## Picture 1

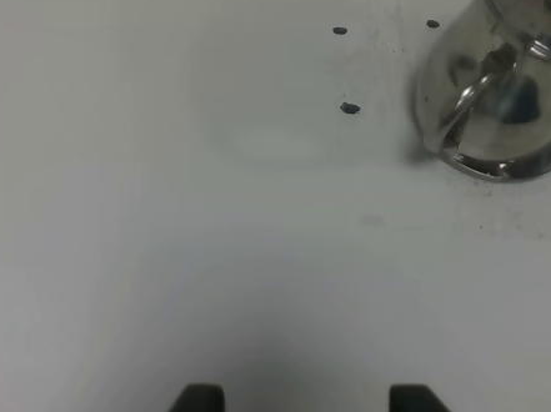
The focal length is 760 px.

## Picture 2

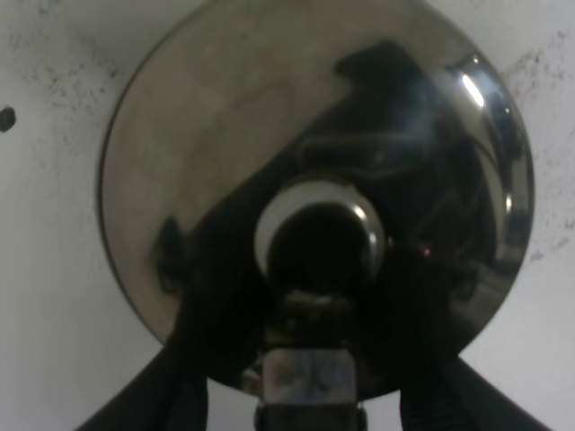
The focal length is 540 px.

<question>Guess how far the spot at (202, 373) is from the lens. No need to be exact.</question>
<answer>about 4 in</answer>
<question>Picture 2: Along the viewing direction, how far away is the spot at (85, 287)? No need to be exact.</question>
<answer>about 9 in</answer>
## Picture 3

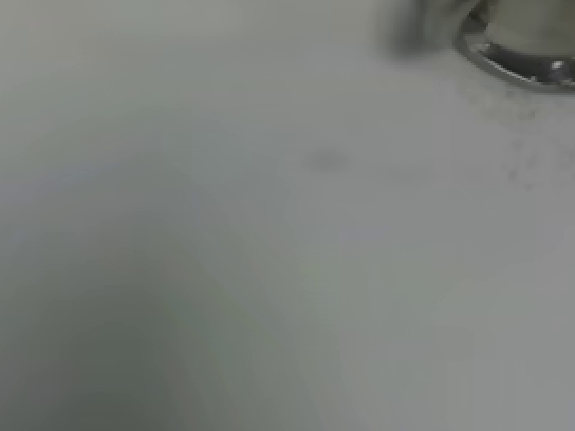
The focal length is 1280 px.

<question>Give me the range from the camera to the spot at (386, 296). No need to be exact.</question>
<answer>about 15 in</answer>
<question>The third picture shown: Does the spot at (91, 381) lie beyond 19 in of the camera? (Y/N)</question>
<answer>N</answer>
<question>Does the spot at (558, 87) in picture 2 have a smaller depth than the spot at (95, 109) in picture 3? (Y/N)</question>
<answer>Y</answer>
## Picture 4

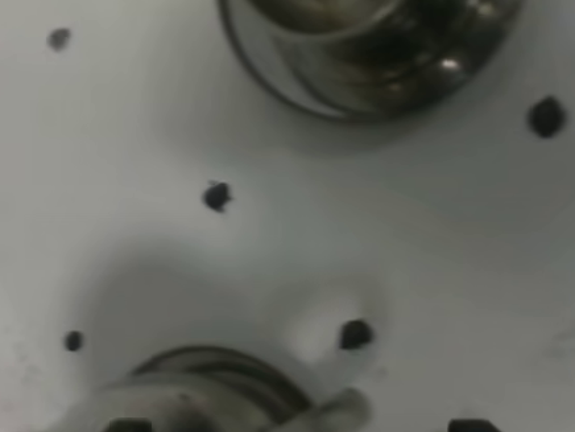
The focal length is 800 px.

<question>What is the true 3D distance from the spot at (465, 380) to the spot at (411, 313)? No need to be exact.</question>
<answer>about 1 in</answer>
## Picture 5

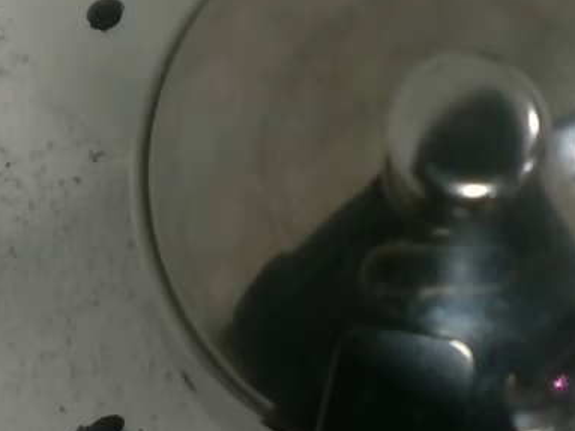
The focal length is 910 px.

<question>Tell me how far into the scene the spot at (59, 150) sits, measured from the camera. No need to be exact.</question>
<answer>about 9 in</answer>
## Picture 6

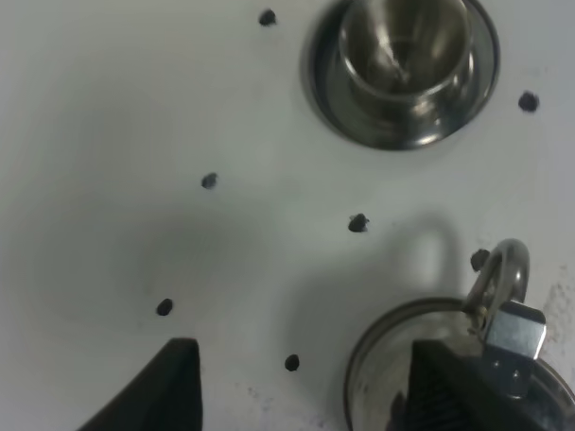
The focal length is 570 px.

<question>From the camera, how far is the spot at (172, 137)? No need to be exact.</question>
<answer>about 13 in</answer>
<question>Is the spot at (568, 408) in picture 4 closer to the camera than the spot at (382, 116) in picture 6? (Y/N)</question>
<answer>Y</answer>
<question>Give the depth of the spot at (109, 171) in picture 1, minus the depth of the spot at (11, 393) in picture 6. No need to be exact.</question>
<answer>3 in</answer>
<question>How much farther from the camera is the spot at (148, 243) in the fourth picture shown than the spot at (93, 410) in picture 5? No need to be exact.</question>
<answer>2 in</answer>
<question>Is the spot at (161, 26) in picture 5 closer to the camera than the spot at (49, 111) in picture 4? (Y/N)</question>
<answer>Y</answer>
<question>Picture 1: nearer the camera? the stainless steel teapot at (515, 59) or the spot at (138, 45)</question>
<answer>the stainless steel teapot at (515, 59)</answer>
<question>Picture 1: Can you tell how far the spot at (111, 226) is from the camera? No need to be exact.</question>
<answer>about 15 in</answer>
